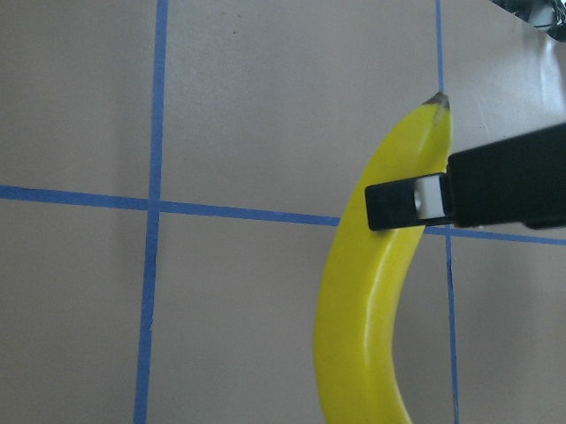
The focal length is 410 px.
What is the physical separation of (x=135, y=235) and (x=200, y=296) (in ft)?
0.259

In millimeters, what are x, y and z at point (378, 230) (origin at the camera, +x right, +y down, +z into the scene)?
(46, 8, 198)

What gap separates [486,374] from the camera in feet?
1.880

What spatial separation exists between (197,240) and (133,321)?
0.087 meters

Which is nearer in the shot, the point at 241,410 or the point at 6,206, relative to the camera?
the point at 6,206

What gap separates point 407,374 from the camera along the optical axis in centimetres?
49.4

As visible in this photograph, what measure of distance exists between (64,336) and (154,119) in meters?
0.193

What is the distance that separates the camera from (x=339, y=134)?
48.2cm

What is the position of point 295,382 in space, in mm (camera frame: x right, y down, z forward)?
(13, 170, 413)

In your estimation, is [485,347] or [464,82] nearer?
[485,347]

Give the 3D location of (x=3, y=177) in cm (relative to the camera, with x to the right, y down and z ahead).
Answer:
(-20.8, -2.7, 30.3)

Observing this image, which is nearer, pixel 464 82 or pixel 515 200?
pixel 515 200

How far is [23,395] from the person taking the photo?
0.964 feet

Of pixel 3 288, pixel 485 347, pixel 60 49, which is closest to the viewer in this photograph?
pixel 3 288

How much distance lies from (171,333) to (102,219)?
11.3 centimetres

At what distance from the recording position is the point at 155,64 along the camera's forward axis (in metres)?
0.375

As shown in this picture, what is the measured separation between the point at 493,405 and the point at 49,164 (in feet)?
2.046

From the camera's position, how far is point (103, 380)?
32.2cm

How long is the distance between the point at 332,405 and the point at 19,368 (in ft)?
0.775

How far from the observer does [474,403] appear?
55.3cm

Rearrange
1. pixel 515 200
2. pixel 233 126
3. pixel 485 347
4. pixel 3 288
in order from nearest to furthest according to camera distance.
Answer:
pixel 515 200 → pixel 3 288 → pixel 233 126 → pixel 485 347

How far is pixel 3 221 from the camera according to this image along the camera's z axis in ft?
0.984

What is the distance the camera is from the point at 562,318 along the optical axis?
0.699 metres
